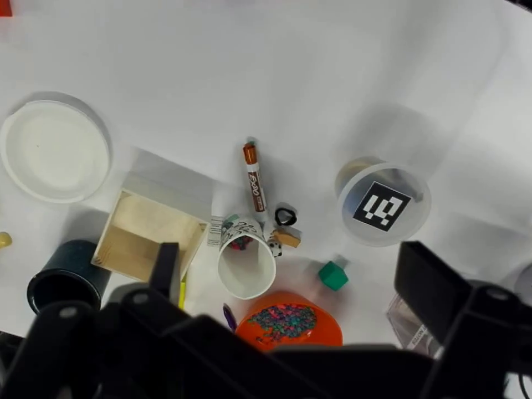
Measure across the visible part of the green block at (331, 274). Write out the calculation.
Actual span ≈ 4.1 cm
Endpoints: (324, 266), (342, 286)
Span in pixels = sqrt((342 - 324)^2 + (286 - 266)^2) = 27 px
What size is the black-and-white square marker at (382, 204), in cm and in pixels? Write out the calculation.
Actual span ≈ 5.6 cm
Endpoints: (372, 226), (391, 188)
Span in pixels = sqrt((391 - 372)^2 + (226 - 188)^2) = 42 px
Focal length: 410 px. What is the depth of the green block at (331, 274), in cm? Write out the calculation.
Depth = focal length * actual span / span in pixels = 410 * 4.1 / 27 = 62.3 cm
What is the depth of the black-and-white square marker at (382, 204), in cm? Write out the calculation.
Depth = focal length * actual span / span in pixels = 410 * 5.6 / 42 = 54.7 cm
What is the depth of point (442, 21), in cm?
51.1
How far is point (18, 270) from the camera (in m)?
0.679
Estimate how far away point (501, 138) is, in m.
0.572
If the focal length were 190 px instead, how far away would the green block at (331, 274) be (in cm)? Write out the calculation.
Depth = focal length * actual span / span in pixels = 190 * 4.1 / 27 = 28.9 cm
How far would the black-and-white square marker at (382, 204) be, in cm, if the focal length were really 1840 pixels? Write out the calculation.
Depth = focal length * actual span / span in pixels = 1840 * 5.6 / 42 = 245.3 cm
